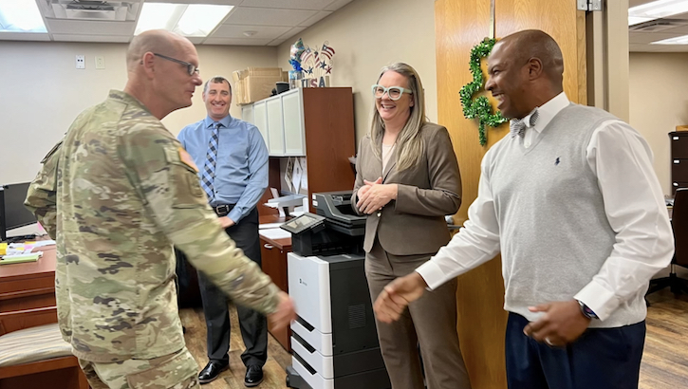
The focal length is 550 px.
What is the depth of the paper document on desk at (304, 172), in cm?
503.9
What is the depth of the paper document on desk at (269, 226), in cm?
442.2
